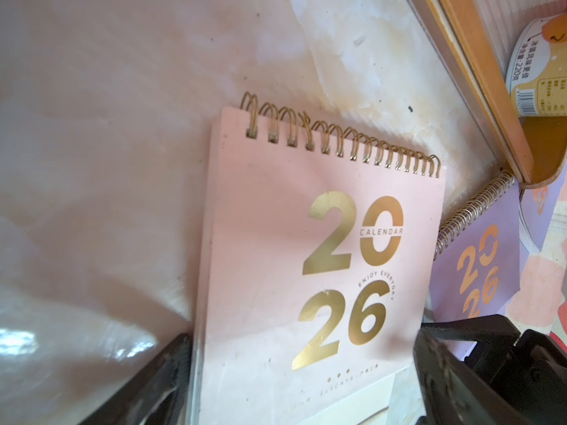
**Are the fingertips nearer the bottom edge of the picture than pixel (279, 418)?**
no

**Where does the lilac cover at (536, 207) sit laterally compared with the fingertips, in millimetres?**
right: 287 millimetres

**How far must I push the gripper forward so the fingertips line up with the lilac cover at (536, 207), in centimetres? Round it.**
19 centimetres

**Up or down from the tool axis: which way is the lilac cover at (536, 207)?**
down

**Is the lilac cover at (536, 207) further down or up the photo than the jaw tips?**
up

